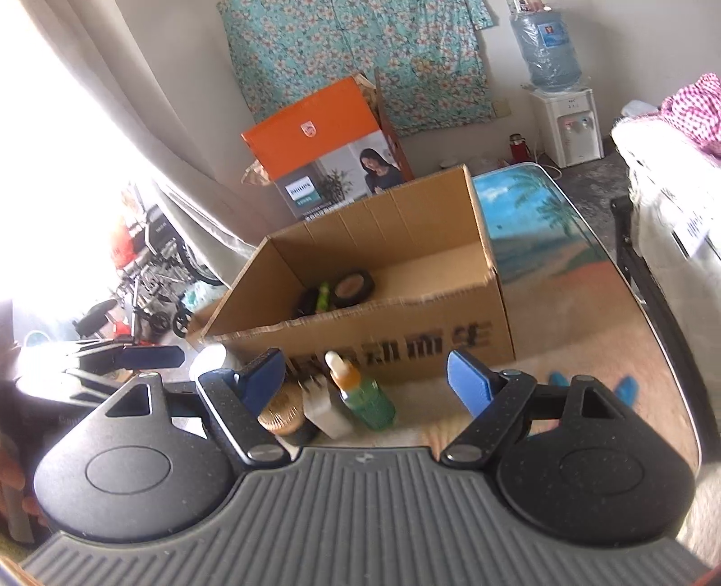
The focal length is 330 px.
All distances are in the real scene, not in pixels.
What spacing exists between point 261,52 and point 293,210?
3.352 feet

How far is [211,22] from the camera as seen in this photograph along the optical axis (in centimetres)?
133.9

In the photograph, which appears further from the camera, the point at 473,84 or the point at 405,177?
the point at 473,84

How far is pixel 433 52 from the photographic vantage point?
1.361m

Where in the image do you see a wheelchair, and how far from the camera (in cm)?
[153,280], 167.1 cm

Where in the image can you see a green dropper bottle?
[363, 397]

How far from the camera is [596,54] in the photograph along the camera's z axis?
1.112 m

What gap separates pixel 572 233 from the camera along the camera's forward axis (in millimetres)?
371

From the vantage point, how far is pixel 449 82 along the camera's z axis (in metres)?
1.443

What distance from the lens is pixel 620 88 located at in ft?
3.851

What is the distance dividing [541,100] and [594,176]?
1.387 ft

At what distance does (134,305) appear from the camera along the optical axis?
1.504 metres

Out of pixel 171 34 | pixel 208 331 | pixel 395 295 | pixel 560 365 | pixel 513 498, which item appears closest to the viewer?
pixel 513 498

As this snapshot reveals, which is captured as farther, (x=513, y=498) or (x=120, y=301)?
(x=120, y=301)

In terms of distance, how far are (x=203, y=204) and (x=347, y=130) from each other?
0.713 m

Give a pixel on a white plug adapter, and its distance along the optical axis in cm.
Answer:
[322, 413], 28.3 cm

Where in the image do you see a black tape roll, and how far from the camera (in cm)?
[354,285], 47.7 cm

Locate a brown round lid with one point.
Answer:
(282, 417)

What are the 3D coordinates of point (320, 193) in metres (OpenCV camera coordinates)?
(-0.162, -0.299, 1.209)

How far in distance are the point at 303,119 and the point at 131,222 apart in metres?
1.594

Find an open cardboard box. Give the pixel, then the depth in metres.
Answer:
[406,325], 0.265 metres

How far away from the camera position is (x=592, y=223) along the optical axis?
1.020 meters

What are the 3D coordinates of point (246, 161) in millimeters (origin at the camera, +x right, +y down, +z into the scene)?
(-595, -574, 1569)
